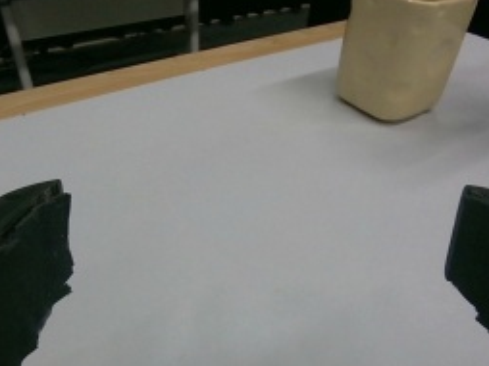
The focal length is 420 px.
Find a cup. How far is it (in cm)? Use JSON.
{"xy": [405, 31], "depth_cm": 33.8}
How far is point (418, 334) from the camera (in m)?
0.222
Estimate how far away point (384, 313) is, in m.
0.231
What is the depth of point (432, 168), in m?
0.340
